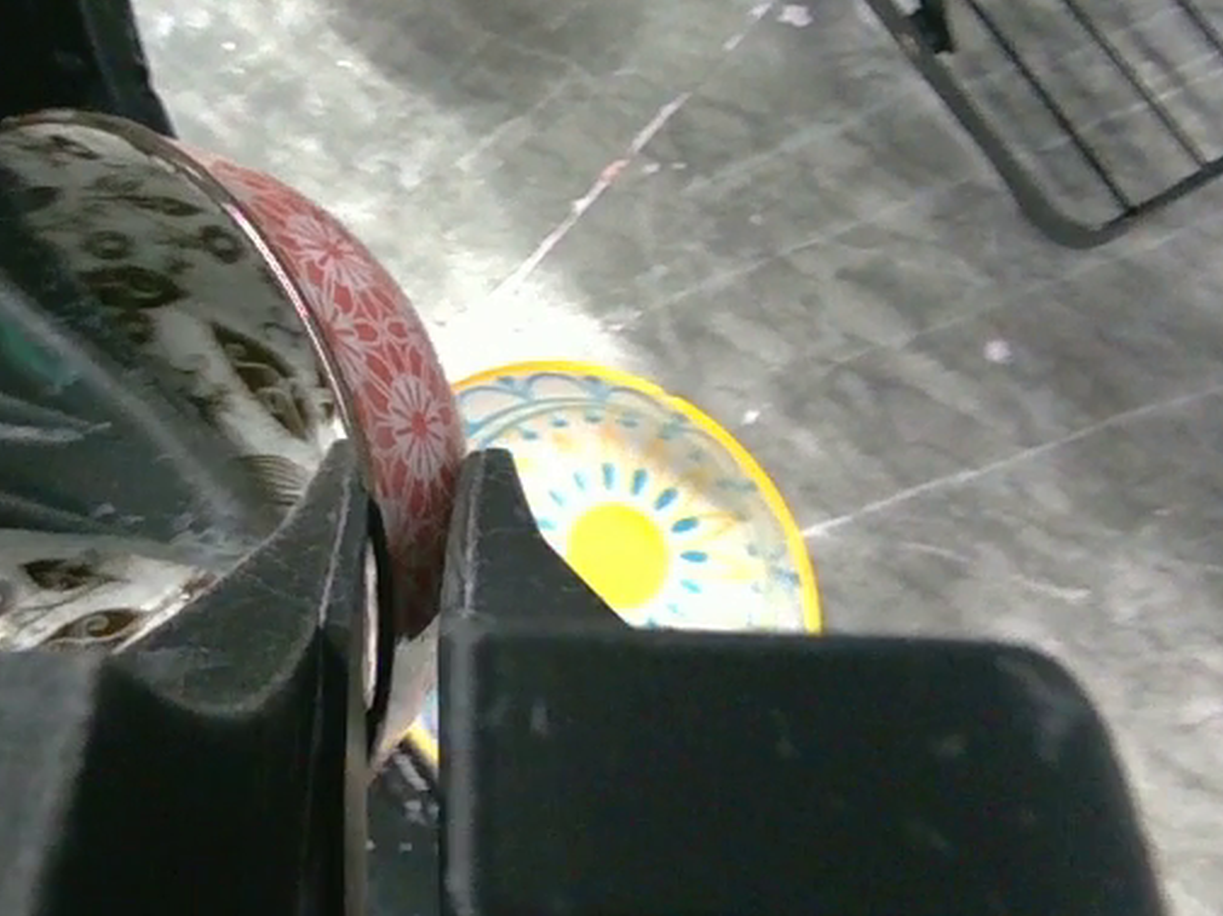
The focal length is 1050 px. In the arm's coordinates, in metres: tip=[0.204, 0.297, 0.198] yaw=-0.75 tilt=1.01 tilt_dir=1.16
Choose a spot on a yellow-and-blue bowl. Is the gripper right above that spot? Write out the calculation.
Yellow-and-blue bowl: at (659, 510)
Where the gripper would land: (747, 430)
Offset right in the picture ~ -0.018 m
Offset up in the picture ~ -0.022 m
Picture right, in the arm's axes = (cos(yaw), sin(yaw)) = (cos(-0.75), sin(-0.75)) = (0.732, -0.682)
Picture up, in the arm's axes = (-sin(yaw), cos(yaw)) = (0.682, 0.732)
Move = offset right * picture right + offset up * picture up = -0.018 * (0.732, -0.682) + (-0.022) * (0.682, 0.732) = (-0.028, -0.004) m
Target = tip + move = (0.204, 0.297) + (-0.028, -0.004) = (0.176, 0.293) m
Length of the move = sqrt((-0.028)**2 + (-0.004)**2) = 0.028 m
Lined up (within 0.02 m)? 0.028 >= 0.02, so no
